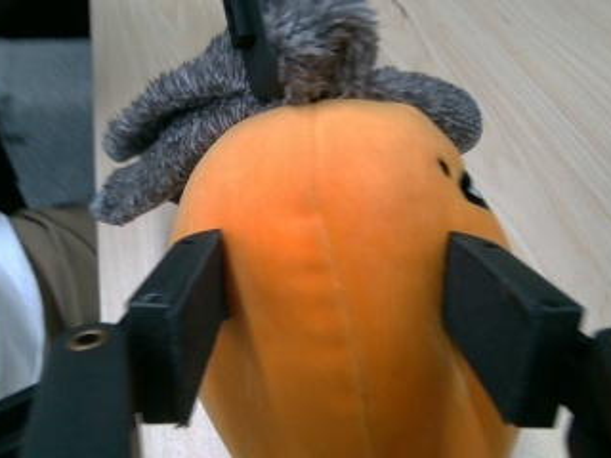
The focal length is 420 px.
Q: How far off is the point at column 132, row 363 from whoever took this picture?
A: 6 centimetres
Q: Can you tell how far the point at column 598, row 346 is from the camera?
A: 6 centimetres
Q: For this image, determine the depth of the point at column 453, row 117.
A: 15 centimetres
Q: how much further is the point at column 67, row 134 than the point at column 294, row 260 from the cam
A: 111 centimetres
